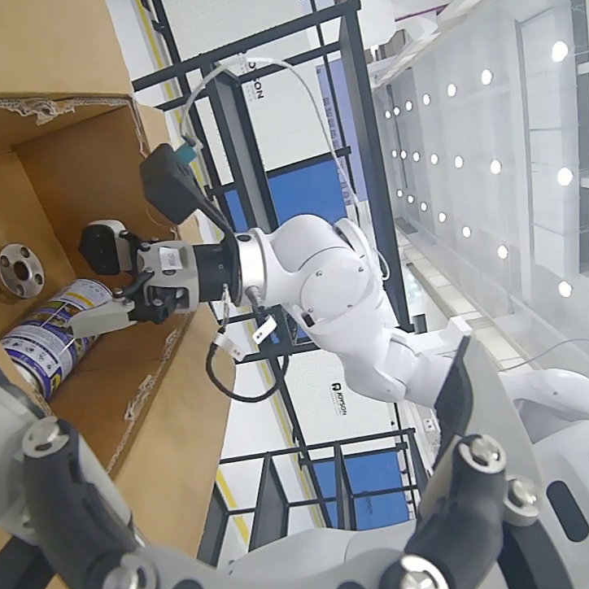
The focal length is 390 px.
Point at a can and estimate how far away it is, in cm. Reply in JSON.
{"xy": [43, 346], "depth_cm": 34.1}
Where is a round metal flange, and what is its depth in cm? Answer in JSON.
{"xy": [18, 272], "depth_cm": 38.4}
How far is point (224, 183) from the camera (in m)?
3.17
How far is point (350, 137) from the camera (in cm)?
290.3
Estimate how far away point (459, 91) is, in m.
5.22
